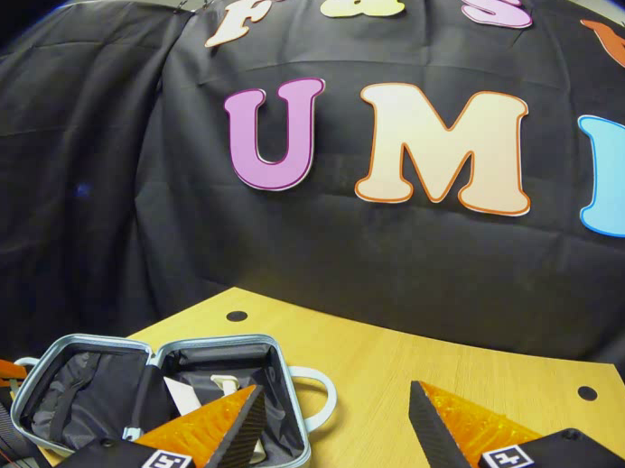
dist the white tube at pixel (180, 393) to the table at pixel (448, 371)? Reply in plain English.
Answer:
It's about 50.0 cm.
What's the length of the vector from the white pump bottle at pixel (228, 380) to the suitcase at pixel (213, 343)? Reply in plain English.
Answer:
Straight line: 8.6 cm.
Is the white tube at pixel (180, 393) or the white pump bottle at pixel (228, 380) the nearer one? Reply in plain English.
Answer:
Pretty sure it's the white tube.
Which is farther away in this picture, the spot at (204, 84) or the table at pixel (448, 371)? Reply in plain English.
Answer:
The spot at (204, 84) is further away.
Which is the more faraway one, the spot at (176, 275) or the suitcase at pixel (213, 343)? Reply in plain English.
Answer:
The spot at (176, 275) is further away.
